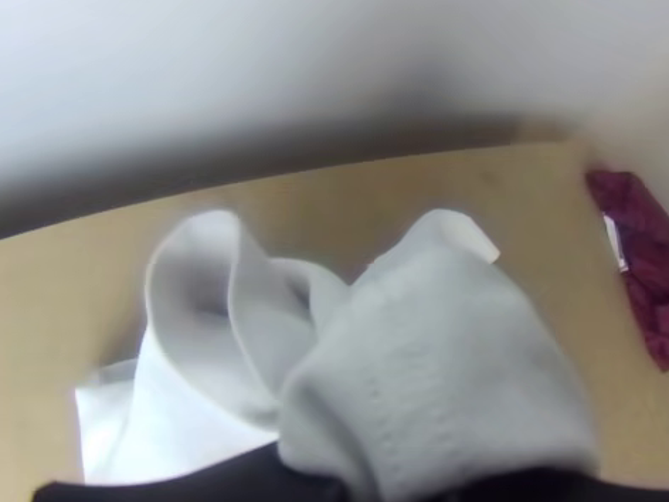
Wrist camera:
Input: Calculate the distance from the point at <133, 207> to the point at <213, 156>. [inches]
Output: 7.5 in
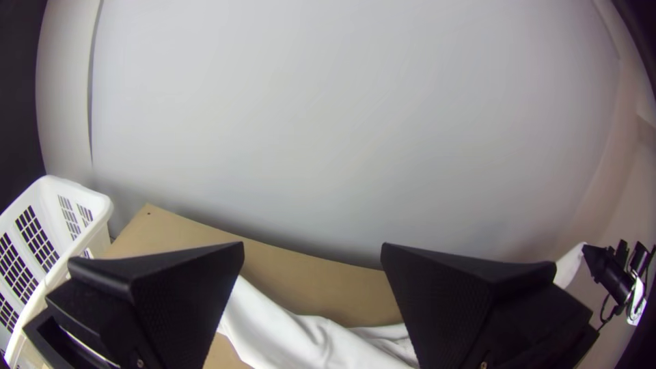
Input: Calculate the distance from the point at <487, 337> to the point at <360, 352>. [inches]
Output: 12.1 in
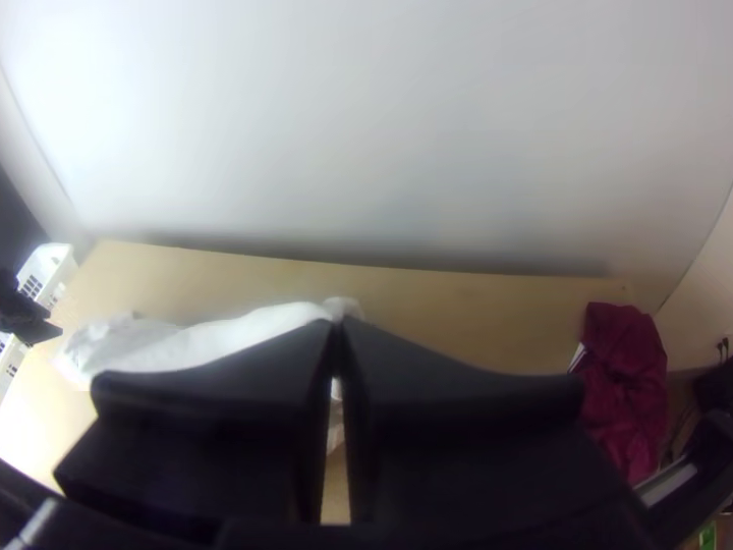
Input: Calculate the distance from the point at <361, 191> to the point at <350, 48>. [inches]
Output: 10.3 in
